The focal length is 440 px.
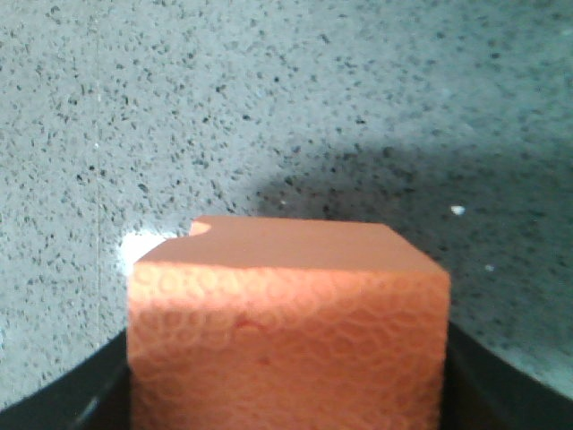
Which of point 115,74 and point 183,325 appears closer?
point 183,325

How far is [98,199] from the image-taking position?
176mm

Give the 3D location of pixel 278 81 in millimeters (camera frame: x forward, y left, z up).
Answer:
(158, 2, 44)

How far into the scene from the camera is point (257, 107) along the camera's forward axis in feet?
0.526

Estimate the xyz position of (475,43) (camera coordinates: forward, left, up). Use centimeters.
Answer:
(14.5, -6.3, 5.2)

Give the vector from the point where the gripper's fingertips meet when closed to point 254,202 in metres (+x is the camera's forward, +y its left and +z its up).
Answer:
(0.048, 0.014, 0.033)

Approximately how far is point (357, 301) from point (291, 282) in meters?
0.013

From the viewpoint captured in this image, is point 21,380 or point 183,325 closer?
point 183,325

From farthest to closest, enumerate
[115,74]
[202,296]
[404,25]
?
[115,74] → [404,25] → [202,296]

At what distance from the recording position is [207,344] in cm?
8.3

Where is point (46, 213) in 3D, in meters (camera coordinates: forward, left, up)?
(0.181, 0.097, -0.004)

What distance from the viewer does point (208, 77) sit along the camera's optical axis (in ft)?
0.534

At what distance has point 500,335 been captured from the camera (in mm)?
153

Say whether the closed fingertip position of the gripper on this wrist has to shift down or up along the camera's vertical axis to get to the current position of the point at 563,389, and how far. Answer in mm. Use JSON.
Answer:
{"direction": "down", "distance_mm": 31}

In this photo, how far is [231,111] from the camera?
16.2 cm

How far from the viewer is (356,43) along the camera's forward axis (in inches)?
5.97

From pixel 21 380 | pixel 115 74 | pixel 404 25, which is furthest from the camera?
pixel 21 380

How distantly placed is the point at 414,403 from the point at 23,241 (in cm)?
17.4

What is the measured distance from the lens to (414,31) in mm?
148

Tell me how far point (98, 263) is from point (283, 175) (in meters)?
0.084

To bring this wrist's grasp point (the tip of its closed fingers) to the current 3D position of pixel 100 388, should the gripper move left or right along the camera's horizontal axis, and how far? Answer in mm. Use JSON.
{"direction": "left", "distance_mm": 33}

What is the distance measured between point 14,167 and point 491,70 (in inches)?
7.21

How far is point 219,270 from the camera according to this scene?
0.270 ft

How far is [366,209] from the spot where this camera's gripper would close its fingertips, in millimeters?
57

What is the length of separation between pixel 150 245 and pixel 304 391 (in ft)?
0.354

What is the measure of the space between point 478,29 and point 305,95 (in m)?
0.060

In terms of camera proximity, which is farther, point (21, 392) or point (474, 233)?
point (21, 392)
